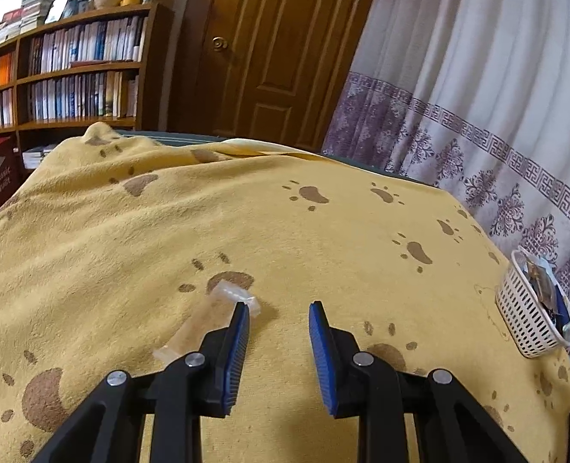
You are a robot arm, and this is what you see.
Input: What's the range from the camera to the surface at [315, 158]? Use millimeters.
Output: Its depth is about 455 millimeters.
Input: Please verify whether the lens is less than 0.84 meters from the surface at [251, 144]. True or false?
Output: True
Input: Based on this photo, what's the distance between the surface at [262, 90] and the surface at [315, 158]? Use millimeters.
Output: I'd say 885 millimeters.
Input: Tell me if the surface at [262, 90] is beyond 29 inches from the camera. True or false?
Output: True
